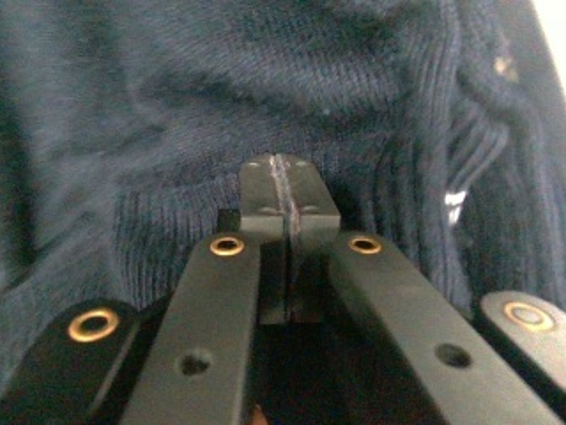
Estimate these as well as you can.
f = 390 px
The sweater at pixel (147, 107): more than 0.07 m from the lens or not? Answer in JSON. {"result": true}
What's the z-distance of the point at (347, 89) from the camera, in m? Answer in JSON. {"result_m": 0.124}
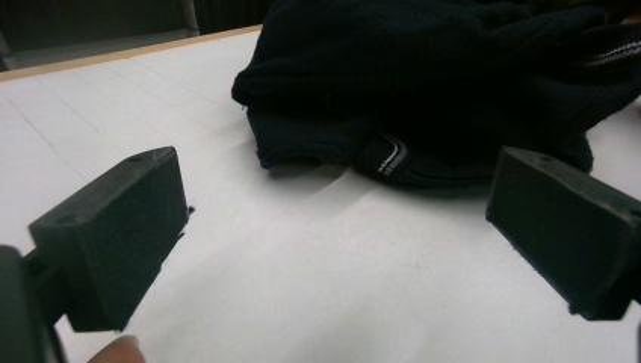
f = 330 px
The point at (99, 103): more than 0.6 m from the lens or not? Answer in JSON. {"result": false}
What's the z-distance of the garment at pixel (439, 74) from the camera, in m? Answer in JSON. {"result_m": 0.183}
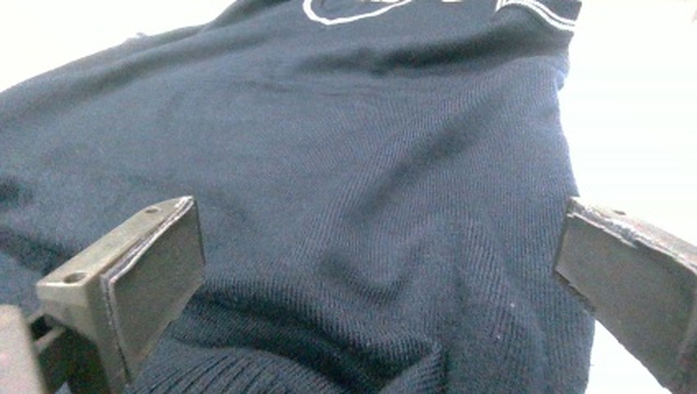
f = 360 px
The point at (462, 196): more than 0.3 m from the lens or not? Answer in JSON. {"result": false}
What's the z-distance of the knit at pixel (370, 204) from the camera, in m? Answer in JSON. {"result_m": 0.192}
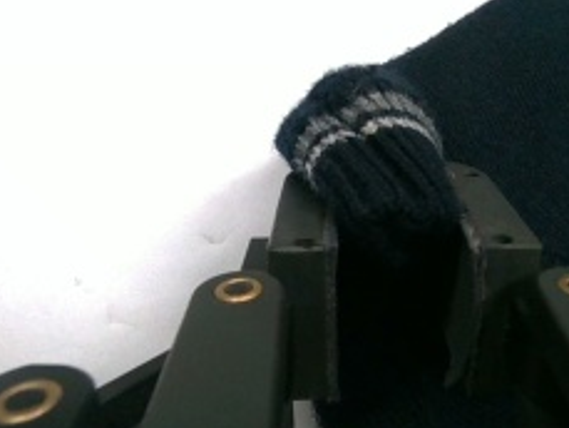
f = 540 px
The striped cuff at pixel (366, 143): more than 0.04 m from the lens or not? Answer in JSON. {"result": true}
What's the z-distance of the point at (560, 53) from the camera, in m? Answer in JSON. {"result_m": 0.132}
